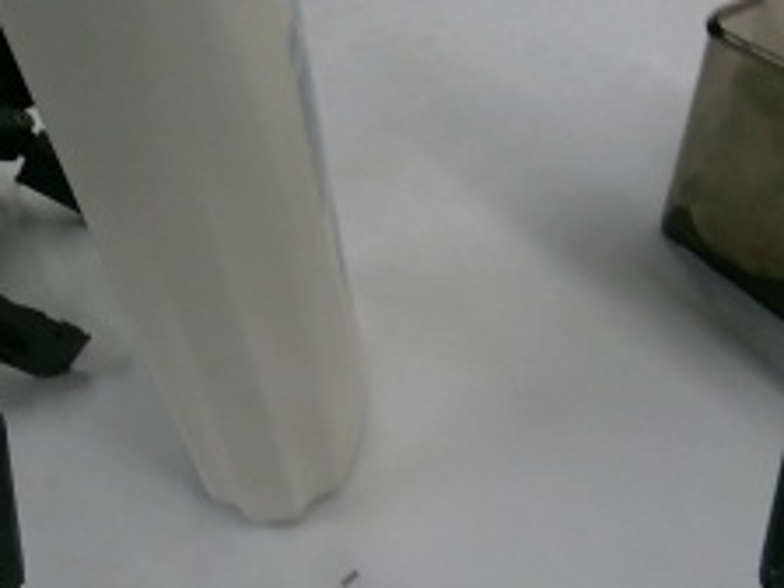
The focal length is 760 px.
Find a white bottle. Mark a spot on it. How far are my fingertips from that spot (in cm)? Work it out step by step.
Where the fingertips would meet: pixel (380, 435), depth ≈ 11.2 cm
White bottle: pixel (159, 54), depth ≈ 12.7 cm
Ahead = object depth - fingertip depth = 12.7 - 11.2 = 1.5 cm
Right of the fingertips ≈ -3.6 cm
Down from the fingertips ≈ -6.3 cm
Total distance = √(ahead² + right² + down²) = √(1.5² + (-3.6)² + (-6.3)²) = 7.4 cm
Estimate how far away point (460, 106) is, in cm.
33.8
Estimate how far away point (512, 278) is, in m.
0.27
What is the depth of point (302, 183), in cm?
16.0
